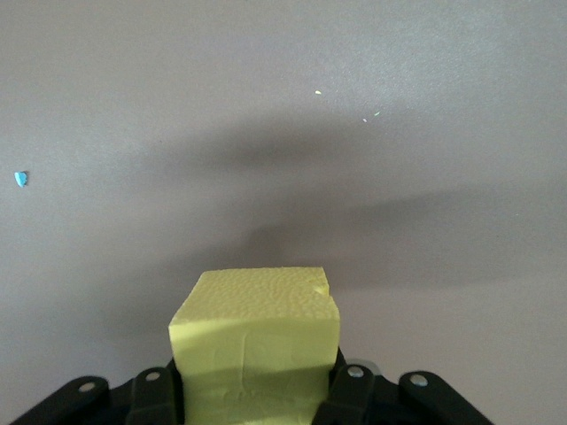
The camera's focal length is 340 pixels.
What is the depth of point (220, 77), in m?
0.232
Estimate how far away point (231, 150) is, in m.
0.245
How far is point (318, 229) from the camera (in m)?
0.252
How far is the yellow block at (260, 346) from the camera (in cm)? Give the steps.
True span ≈ 5.7 cm
Edge pixels: (172, 346), (337, 346)
Apparent span = 337 - 172 = 165 px
Depth = focal length * true span / apparent span = 340 * 5.7 / 165 = 11.7 cm
